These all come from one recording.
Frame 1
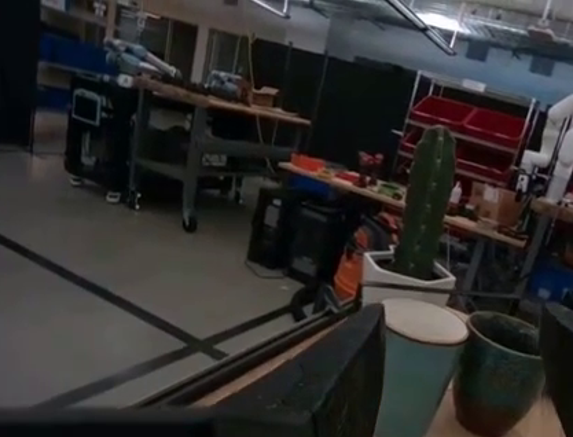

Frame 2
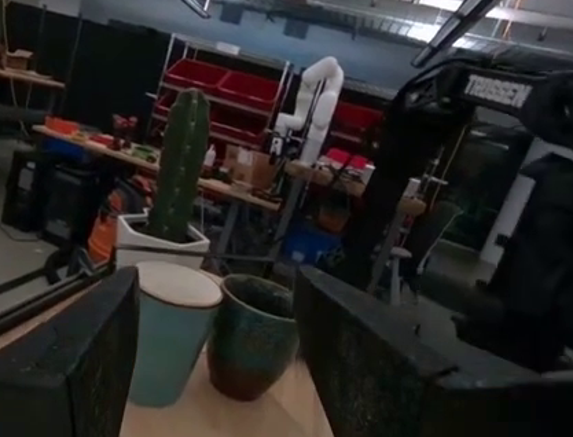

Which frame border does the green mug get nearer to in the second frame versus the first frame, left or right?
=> Left
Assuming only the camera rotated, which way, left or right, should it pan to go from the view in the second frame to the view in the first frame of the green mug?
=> Left
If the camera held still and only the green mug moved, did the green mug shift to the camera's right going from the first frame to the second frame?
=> No
